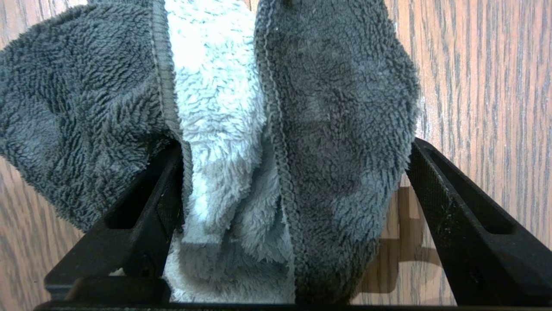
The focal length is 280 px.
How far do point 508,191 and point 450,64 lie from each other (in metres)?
0.070

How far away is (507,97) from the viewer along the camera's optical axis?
0.135 meters

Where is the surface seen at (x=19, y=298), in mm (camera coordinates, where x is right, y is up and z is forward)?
(-137, -79, 149)

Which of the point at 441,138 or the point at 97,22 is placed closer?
the point at 97,22

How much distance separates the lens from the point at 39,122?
0.116 meters

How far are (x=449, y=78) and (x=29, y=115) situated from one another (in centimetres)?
18.9

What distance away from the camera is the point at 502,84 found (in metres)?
0.135

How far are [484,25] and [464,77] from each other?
0.027 meters

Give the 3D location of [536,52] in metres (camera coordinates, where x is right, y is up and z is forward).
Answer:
(0.127, 0.048, 0.134)

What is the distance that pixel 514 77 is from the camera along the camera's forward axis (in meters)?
0.135

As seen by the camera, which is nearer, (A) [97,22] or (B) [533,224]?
(A) [97,22]

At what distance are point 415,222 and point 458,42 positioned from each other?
0.090 metres

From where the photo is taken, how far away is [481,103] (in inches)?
5.30

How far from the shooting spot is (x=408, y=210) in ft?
0.456

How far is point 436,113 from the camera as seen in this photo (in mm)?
135

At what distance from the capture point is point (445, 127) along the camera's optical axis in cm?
13.6
